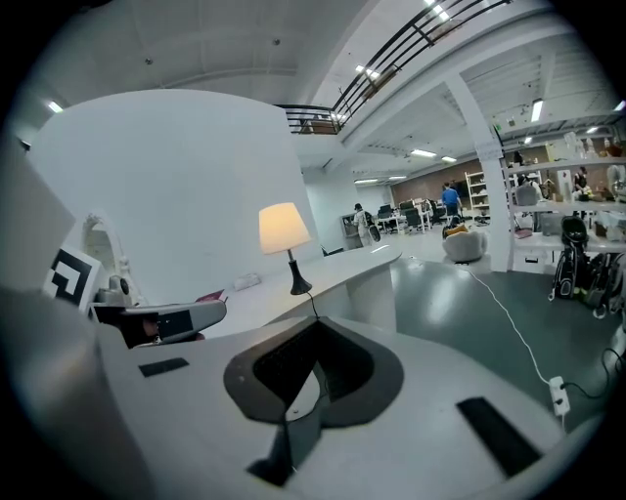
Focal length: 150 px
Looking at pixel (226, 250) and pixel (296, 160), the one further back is pixel (296, 160).
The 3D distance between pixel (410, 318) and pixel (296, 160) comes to 177 centimetres.
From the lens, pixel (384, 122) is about 188 centimetres away.
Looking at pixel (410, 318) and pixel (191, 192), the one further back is pixel (410, 318).
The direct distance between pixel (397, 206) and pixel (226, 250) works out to 580 centimetres.
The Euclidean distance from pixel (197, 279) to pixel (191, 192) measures 56 centimetres.
